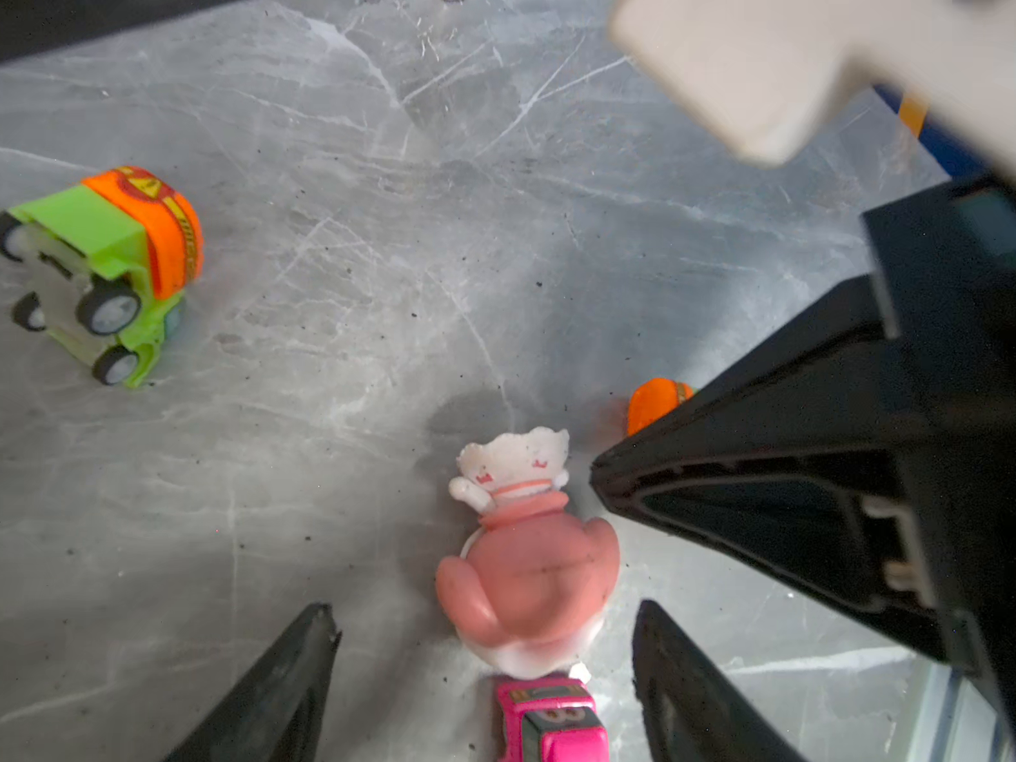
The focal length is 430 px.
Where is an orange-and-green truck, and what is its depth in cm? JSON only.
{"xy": [105, 240], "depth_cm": 10.0}
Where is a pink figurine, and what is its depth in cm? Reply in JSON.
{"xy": [526, 589], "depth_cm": 11.8}
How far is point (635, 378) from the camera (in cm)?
19.1
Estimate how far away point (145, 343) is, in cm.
12.4
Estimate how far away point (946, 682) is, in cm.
19.7
